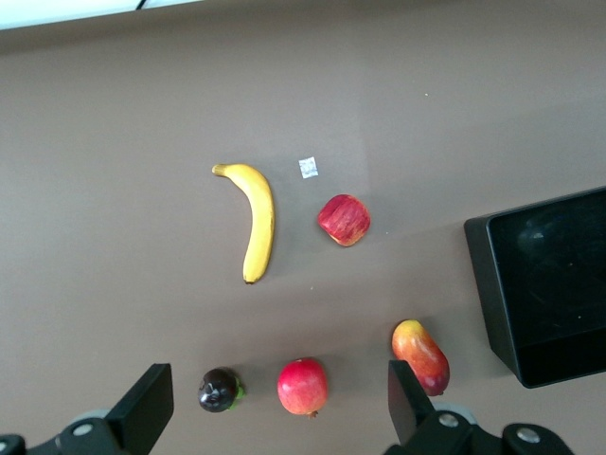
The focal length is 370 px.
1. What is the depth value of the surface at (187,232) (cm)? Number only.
58.8
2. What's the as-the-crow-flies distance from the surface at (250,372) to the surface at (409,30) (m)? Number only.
0.597
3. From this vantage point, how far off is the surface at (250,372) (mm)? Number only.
597
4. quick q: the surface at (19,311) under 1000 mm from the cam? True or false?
True
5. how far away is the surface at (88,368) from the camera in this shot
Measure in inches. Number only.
23.7
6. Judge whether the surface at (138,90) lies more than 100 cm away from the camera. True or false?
False
